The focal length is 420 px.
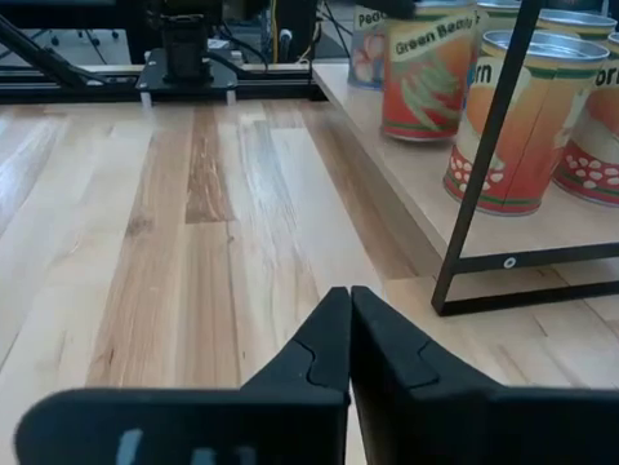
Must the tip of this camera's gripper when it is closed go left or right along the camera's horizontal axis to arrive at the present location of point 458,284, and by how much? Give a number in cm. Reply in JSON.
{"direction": "right", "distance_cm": 8.9}

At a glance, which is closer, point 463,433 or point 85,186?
point 463,433

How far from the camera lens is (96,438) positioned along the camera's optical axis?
35mm

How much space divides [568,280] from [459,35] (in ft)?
0.640

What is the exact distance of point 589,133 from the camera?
28.3 centimetres

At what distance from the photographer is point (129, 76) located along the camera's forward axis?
556 millimetres

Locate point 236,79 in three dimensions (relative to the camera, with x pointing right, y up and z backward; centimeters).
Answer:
(-9.8, 20.5, -56.3)

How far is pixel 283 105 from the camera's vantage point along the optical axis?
55.4 cm

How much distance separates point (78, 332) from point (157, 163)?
0.213m

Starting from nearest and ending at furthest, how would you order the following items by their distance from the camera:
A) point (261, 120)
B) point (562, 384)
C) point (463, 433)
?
point (463, 433) < point (562, 384) < point (261, 120)

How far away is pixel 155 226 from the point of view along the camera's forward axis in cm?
32.2

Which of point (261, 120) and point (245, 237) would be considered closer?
point (245, 237)

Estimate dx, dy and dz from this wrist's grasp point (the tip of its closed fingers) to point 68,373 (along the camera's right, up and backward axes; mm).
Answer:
(-134, -53, -104)

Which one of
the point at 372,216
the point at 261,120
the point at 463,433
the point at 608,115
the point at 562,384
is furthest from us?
the point at 261,120

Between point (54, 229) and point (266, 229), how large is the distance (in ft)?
0.524

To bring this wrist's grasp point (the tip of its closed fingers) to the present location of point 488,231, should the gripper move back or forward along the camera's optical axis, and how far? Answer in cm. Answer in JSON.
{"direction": "forward", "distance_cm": 15.1}

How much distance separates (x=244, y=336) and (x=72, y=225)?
176 mm

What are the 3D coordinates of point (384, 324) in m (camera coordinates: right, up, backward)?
(0.015, -0.018, -0.081)

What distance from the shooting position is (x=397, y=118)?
355 mm

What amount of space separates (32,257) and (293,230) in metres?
0.184

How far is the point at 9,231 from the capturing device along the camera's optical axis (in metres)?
0.308

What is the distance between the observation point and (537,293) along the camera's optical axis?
0.918 feet

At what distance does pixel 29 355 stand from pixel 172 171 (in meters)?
0.214

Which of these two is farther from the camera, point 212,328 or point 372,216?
point 372,216

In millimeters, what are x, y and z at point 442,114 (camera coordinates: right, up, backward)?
(109, 97, -345)

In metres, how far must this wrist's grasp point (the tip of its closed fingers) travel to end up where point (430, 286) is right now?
0.188

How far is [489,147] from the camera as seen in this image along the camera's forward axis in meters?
0.197
